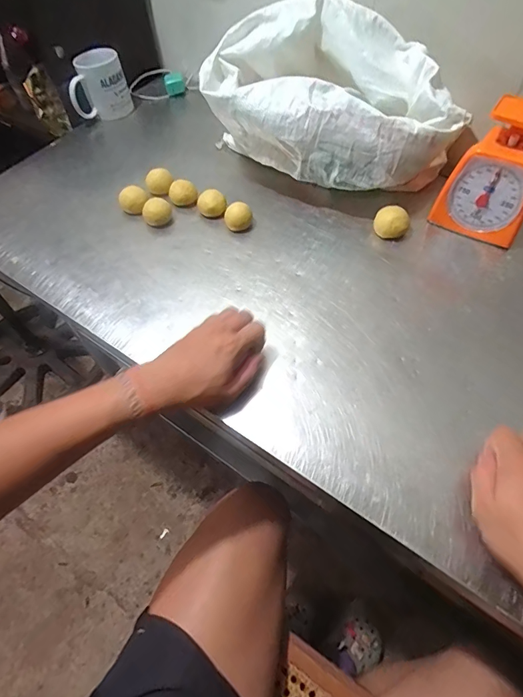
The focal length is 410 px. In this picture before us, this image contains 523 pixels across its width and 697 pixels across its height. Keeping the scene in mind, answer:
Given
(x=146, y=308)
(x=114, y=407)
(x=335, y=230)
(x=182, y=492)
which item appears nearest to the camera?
(x=114, y=407)

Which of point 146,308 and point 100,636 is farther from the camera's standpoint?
point 100,636

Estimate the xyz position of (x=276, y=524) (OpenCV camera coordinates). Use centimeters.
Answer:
(2.3, 27.0, 62.4)

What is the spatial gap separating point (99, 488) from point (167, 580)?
2.230 ft

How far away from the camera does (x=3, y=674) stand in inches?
35.99

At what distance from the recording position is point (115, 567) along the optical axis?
104.0 cm

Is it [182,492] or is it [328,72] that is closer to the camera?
[328,72]

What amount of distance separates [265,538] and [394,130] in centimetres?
58.9

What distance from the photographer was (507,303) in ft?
1.801

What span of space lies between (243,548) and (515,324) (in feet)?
1.565

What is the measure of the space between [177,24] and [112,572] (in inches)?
49.90

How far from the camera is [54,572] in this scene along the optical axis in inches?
40.22

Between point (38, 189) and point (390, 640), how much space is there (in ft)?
3.821

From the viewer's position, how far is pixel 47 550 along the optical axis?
1.053m

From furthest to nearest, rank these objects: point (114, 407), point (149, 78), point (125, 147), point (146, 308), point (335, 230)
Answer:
1. point (149, 78)
2. point (125, 147)
3. point (335, 230)
4. point (146, 308)
5. point (114, 407)

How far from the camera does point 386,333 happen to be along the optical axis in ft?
1.706

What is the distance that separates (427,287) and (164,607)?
22.08 inches

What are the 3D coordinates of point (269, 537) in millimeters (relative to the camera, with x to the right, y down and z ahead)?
(11, 276, 592)

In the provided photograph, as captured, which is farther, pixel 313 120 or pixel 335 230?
pixel 335 230

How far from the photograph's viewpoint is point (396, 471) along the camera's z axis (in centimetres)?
42.7

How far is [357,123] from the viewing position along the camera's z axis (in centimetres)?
54.5

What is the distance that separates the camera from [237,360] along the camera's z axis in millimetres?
443

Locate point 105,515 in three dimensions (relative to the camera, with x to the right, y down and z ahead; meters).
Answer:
(-0.427, 0.458, 1.111)
